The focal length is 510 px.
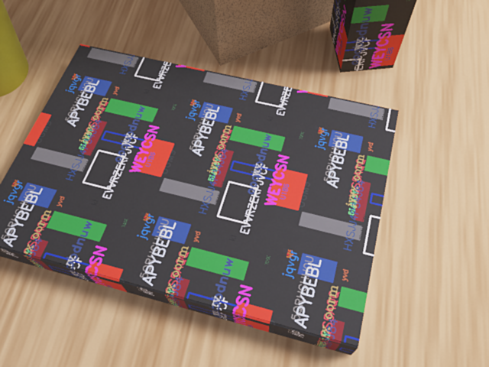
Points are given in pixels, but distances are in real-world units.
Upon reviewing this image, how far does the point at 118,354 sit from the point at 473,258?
0.211 metres

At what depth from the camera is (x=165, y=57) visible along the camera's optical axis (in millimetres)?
378

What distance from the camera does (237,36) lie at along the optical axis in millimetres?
356

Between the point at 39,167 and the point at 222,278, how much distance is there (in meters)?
0.134

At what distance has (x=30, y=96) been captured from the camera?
0.363 m

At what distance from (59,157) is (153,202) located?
0.069 metres

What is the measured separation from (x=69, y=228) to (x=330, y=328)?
15.5 centimetres

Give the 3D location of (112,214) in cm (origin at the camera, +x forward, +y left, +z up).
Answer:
(29.4, 7.7, -1.8)

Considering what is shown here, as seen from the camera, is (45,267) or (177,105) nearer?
(45,267)

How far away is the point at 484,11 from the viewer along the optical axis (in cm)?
39.3

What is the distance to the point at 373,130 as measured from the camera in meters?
0.318

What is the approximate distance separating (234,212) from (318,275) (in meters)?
0.060

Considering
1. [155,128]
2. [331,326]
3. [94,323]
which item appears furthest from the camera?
[155,128]

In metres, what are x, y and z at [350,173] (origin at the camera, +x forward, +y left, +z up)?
(0.304, -0.064, 0.006)

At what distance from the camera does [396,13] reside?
1.052ft

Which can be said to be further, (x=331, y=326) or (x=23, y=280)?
(x=23, y=280)

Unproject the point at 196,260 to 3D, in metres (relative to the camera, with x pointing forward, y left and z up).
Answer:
(0.280, 0.026, -0.042)

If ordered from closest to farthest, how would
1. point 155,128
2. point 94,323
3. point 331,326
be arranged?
1. point 331,326
2. point 94,323
3. point 155,128

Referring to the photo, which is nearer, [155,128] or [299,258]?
[299,258]

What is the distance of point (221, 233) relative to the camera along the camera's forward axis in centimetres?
28.7

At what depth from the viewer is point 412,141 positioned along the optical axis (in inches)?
13.33

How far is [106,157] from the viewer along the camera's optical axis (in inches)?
12.31

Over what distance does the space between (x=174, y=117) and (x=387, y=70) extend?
0.160 m
